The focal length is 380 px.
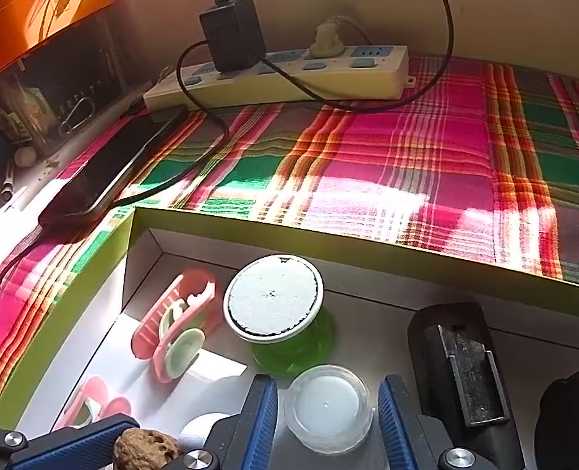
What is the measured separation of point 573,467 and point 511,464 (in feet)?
0.077

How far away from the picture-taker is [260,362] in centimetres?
13.7

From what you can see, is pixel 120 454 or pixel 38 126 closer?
pixel 120 454

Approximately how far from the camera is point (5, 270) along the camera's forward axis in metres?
0.233

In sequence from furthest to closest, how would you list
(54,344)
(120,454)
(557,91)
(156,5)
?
(156,5) → (557,91) → (54,344) → (120,454)

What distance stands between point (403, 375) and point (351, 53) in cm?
27.9

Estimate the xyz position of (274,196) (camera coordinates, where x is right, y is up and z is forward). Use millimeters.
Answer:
(-8, 21, 212)

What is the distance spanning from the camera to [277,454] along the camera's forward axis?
0.373 feet

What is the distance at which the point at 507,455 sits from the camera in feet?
0.257

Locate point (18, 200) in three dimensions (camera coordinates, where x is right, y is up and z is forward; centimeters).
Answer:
(-30.5, 5.2, 35.0)

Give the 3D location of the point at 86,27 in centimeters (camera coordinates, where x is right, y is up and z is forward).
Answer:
(-26.9, 28.2, 39.7)

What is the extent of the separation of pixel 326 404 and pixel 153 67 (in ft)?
1.734

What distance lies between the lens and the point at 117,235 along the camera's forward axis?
17.0 centimetres

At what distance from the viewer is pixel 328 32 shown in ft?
1.005

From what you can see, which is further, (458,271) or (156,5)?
(156,5)

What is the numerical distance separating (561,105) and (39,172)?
538 mm

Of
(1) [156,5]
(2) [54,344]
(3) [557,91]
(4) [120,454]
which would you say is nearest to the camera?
(4) [120,454]

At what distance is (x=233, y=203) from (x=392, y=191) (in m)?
0.089

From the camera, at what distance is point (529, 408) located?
0.101m

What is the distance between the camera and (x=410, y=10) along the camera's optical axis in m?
0.325

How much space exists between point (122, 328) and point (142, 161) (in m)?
0.160

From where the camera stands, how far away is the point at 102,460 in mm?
106

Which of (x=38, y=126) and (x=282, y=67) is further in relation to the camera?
(x=38, y=126)
